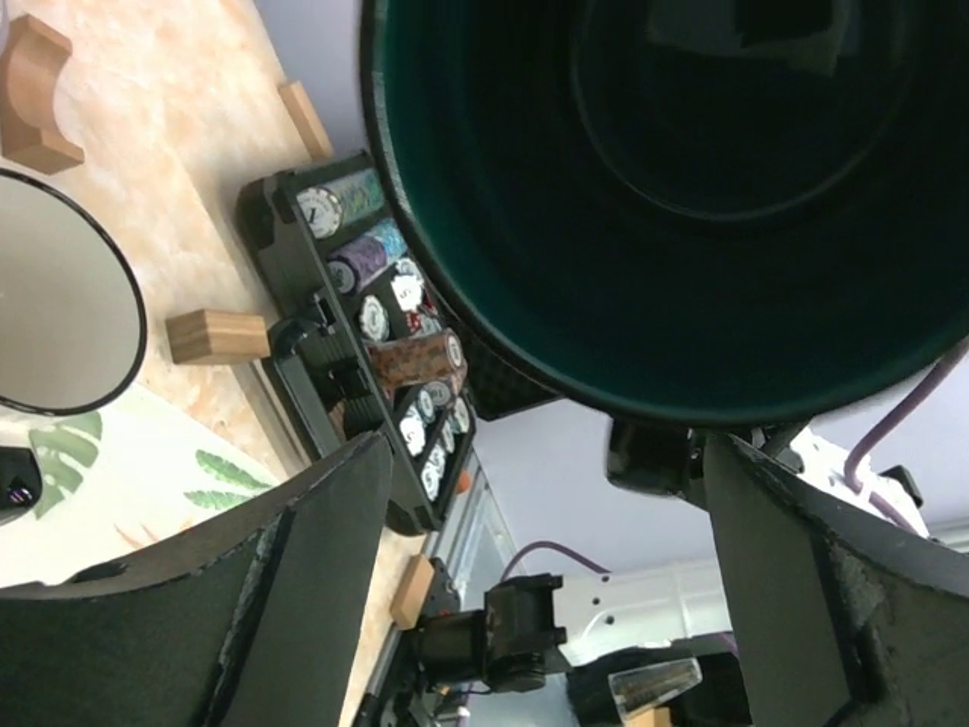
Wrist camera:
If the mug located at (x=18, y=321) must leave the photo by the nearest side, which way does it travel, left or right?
left

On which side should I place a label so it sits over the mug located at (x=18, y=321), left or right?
left

